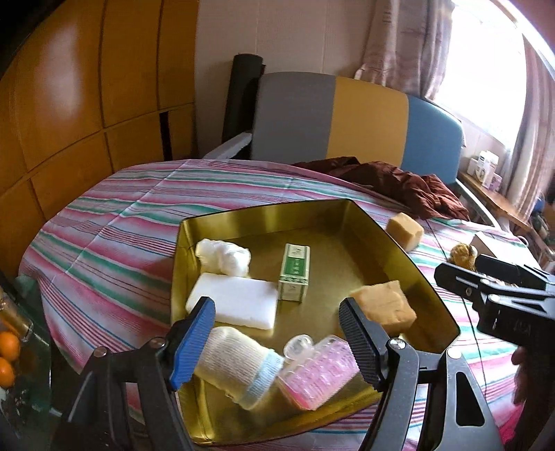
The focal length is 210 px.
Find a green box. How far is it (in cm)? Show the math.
Position in the image: (294, 272)
Edge pixels: (280, 271), (308, 275)
Size in the image = √((308 − 280)² + (275 − 271)²) = 28 px
Actual size ≈ 3.3 cm
Distance from the camera = focal length × actual size ÷ size in the image = 210 × 3.3 ÷ 28 = 24.8 cm
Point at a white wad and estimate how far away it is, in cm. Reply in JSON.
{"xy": [224, 257], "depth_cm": 25.4}
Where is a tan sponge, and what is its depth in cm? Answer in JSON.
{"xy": [385, 305], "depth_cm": 20.0}
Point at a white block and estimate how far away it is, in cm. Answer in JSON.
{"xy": [236, 304], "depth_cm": 22.0}
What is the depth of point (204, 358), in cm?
14.7
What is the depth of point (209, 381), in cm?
14.0
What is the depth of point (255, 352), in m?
0.159
